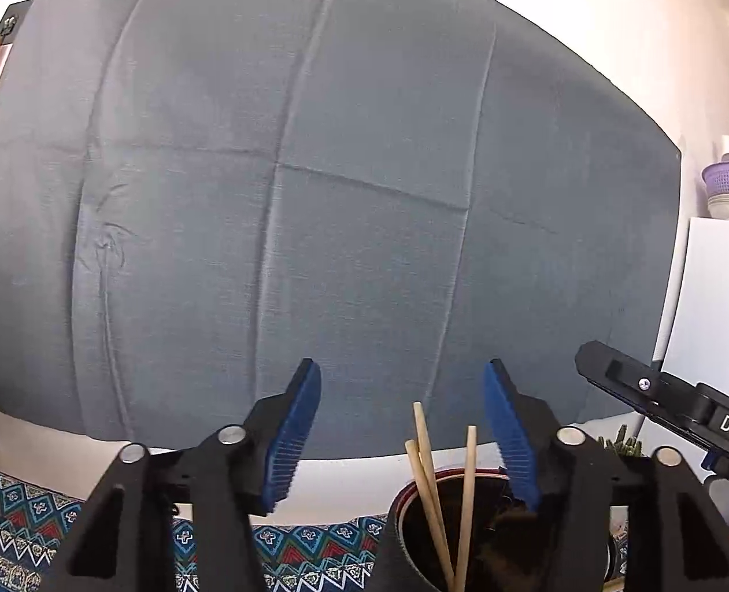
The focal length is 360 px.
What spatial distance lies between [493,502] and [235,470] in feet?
0.50

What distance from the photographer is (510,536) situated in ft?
0.52

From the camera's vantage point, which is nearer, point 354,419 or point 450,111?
point 450,111

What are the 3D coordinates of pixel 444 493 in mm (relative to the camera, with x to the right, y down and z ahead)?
(38, 102, 160)

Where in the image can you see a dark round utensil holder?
(430, 566)

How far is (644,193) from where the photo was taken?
492 mm

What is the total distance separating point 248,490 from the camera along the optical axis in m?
0.07

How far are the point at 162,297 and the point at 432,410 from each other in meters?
0.33

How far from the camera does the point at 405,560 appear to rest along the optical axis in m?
0.10

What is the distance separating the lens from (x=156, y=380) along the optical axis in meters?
0.31

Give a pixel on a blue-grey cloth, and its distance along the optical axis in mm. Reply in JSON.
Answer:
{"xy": [314, 178], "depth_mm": 318}

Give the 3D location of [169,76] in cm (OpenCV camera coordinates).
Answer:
(-19.2, -20.2, 25.2)

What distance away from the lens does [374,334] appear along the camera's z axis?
0.37 meters

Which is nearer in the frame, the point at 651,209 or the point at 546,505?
the point at 546,505

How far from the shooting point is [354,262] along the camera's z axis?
1.136ft

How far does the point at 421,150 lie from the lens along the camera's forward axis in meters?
0.34

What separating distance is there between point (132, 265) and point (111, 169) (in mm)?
93

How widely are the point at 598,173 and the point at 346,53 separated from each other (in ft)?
1.34

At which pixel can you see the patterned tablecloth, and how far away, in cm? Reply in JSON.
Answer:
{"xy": [297, 560], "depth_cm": 23.7}

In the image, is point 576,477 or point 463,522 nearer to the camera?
point 576,477
